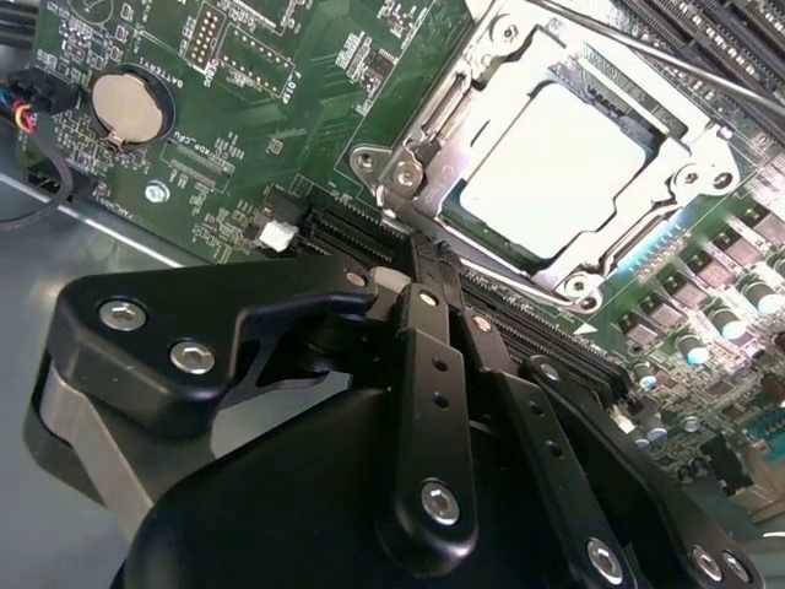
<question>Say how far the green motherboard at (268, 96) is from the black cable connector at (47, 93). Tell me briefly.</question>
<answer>Close to 0.059 m.</answer>
